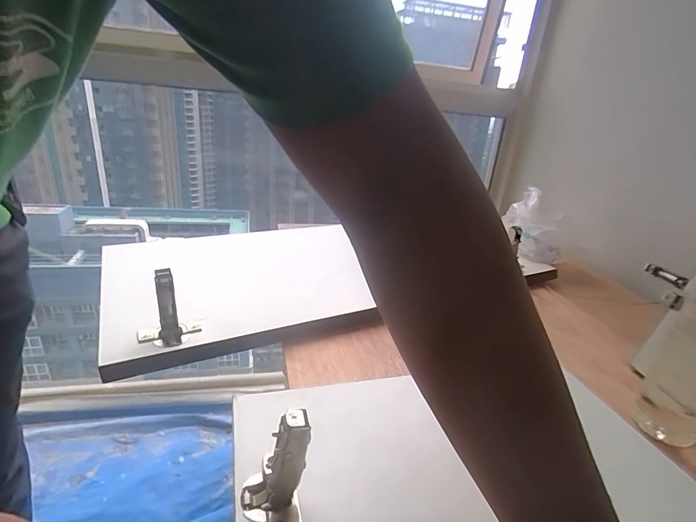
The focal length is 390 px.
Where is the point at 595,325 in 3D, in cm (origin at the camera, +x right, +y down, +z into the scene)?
(33.8, 8.8, 53.7)

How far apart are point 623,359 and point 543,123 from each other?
0.783m

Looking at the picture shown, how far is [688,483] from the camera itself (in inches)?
11.51

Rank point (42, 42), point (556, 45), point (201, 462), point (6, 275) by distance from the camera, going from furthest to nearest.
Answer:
point (556, 45) → point (201, 462) → point (6, 275) → point (42, 42)

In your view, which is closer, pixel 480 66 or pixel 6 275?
pixel 6 275

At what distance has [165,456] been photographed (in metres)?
1.001

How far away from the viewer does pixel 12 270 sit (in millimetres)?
449

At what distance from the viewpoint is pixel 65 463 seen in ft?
3.156

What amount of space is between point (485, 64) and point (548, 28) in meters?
0.233

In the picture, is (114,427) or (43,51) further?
(114,427)

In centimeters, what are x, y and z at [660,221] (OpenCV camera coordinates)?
(35.6, -4.5, 44.8)

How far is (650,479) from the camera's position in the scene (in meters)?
0.319

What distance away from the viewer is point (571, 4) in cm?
106.3

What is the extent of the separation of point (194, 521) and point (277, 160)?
0.797 metres

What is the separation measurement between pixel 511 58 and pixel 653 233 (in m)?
1.029

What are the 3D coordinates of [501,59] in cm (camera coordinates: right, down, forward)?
(50.5, -66.6, 129.7)

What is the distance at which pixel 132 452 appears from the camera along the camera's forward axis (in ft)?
3.318

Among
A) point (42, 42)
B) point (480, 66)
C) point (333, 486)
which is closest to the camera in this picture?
point (42, 42)

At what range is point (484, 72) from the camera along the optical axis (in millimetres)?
1352

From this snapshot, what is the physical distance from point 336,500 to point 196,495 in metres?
0.800

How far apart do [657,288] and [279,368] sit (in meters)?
0.781

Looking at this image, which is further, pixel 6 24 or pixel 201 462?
pixel 201 462

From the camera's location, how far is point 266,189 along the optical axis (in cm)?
53.4
